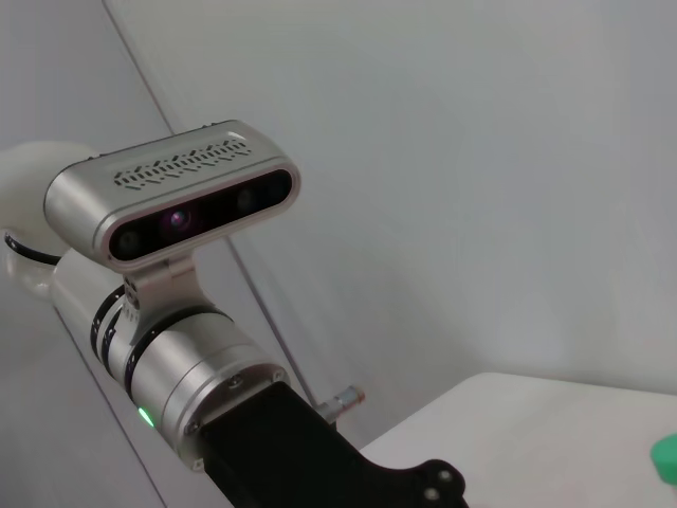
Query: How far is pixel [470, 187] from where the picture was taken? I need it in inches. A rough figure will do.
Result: Roughly 25 inches
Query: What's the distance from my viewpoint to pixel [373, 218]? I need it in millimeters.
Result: Roughly 822 millimeters
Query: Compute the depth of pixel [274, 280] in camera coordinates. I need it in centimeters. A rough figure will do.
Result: Roughly 117 centimeters
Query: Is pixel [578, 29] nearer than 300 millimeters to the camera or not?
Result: No
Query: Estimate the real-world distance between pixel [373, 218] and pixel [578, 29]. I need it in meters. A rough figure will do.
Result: Roughly 0.40 meters
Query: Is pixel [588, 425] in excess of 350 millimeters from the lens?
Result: Yes
